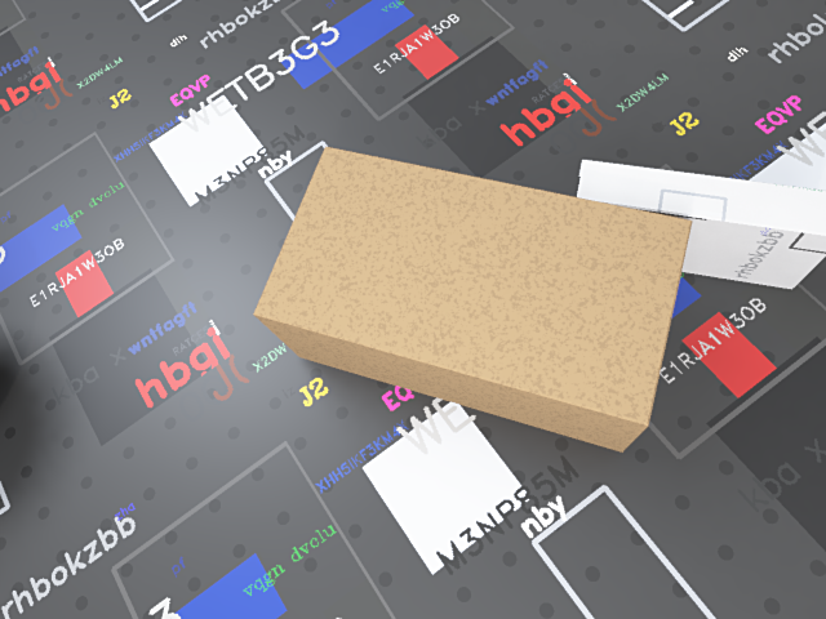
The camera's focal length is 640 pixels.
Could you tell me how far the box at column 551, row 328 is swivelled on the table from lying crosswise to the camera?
19 deg

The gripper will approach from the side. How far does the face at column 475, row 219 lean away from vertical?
90 deg

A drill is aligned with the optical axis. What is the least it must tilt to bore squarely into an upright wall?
67 deg

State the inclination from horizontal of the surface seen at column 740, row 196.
0 deg

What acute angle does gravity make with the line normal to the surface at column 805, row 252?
90 deg

